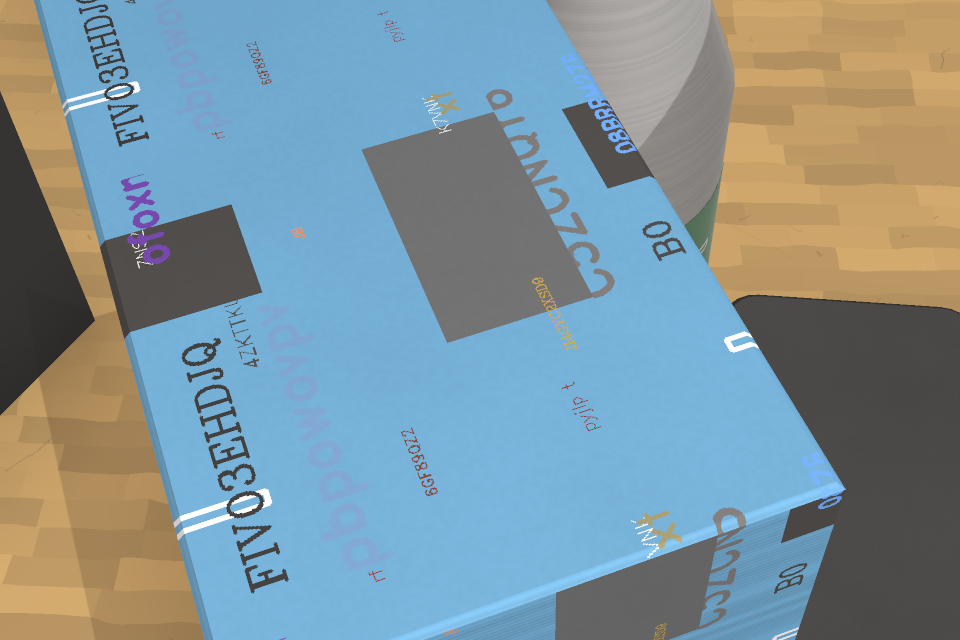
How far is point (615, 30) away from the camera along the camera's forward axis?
25.5 cm

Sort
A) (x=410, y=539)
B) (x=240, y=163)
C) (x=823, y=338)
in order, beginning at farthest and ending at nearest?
1. (x=823, y=338)
2. (x=240, y=163)
3. (x=410, y=539)

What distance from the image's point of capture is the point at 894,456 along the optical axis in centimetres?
38.1

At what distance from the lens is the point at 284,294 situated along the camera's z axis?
152 mm

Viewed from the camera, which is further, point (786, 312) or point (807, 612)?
point (786, 312)

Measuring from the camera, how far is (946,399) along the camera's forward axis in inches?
15.43

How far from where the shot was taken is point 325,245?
156 millimetres

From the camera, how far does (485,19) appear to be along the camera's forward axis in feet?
0.585

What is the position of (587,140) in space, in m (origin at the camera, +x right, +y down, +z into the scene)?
(0.013, -0.021, 0.165)

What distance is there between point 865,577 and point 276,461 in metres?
0.256

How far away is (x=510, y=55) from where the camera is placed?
0.174 metres

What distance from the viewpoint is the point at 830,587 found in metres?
0.359

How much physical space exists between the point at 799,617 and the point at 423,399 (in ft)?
0.168

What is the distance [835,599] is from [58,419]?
0.222 meters

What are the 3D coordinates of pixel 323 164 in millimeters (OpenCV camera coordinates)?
(-18, -18, 164)

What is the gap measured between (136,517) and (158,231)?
245mm

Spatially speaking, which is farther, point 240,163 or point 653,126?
point 653,126

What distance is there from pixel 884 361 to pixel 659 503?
283 mm

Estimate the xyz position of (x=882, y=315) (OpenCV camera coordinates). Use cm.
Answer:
(11.7, -0.1, 41.0)

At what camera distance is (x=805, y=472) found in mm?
137

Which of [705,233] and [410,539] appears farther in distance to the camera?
[705,233]

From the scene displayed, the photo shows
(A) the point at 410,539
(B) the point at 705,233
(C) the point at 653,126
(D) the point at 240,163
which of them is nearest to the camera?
(A) the point at 410,539

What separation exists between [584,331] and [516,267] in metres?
0.011
